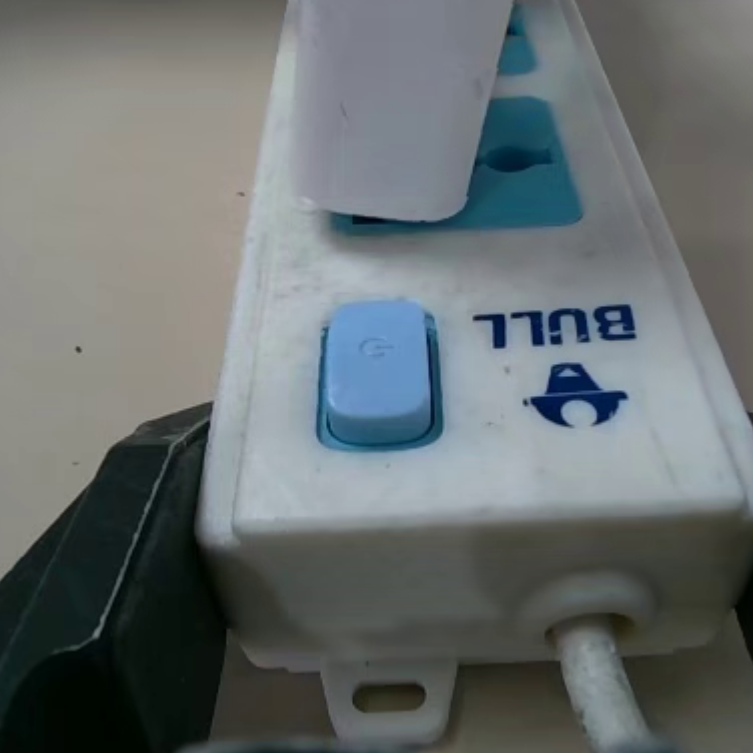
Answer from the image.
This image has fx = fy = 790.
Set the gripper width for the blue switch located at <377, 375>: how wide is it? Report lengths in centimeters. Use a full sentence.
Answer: The real-world width of the blue switch located at <377, 375> is close to 1.1 cm.
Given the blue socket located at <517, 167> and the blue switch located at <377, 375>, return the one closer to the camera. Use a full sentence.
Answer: Looking at the blue socket located at <517, 167> and the blue switch located at <377, 375>, what sits nearer the lens is the blue switch.
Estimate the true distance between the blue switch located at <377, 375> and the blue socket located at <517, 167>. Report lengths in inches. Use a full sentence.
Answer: Between the blue switch located at <377, 375> and the blue socket located at <517, 167>, the distance is 1.9 in.
